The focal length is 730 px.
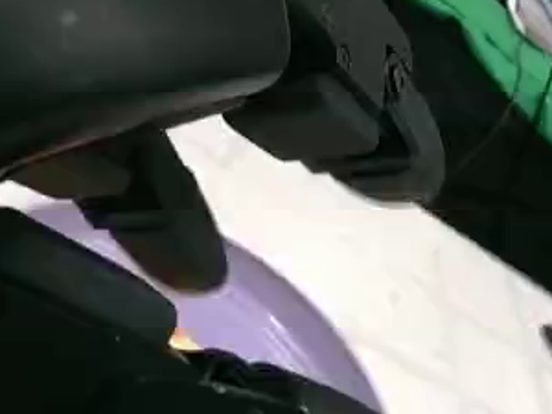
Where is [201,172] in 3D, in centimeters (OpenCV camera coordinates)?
(-4.5, -2.1, 44.9)

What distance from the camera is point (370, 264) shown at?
1.606ft

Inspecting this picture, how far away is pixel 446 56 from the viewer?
812 millimetres

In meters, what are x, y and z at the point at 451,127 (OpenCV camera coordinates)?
(0.201, -0.090, 0.835)

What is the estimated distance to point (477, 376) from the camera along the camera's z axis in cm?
46.1

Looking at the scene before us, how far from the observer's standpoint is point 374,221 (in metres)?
0.541

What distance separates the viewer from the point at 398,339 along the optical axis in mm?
439

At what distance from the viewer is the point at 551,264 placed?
0.908 meters

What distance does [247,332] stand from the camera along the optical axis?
349 mm

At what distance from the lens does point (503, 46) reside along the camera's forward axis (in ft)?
2.761

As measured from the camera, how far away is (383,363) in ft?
1.345

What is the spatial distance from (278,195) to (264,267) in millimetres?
127

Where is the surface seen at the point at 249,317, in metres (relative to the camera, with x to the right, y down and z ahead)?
(-0.013, 0.055, 0.355)
